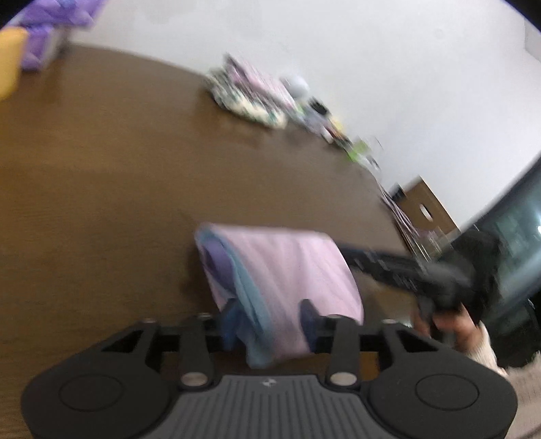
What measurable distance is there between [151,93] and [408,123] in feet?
4.236

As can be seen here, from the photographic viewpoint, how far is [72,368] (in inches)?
1.88

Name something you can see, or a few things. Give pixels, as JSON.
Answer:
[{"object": "folded pink garment", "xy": [288, 270]}]

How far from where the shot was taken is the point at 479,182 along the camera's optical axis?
1238 mm

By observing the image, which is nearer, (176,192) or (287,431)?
(287,431)

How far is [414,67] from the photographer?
0.827m

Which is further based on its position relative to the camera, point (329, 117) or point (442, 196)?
point (442, 196)

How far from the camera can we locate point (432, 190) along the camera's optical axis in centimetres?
140.7

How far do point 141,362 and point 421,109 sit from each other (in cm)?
149.0

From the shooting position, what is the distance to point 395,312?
0.368m

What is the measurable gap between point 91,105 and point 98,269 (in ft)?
0.758

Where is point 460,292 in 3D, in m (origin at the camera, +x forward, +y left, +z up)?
(0.199, -0.196, -0.069)

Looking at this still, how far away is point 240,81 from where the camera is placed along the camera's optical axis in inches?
17.02

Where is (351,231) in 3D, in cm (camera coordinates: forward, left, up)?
(45.3, -15.0, -2.0)

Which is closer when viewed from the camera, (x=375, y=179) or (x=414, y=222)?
(x=375, y=179)

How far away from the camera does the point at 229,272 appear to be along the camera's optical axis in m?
0.158

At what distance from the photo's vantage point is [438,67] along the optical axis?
857mm

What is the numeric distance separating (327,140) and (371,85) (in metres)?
0.320
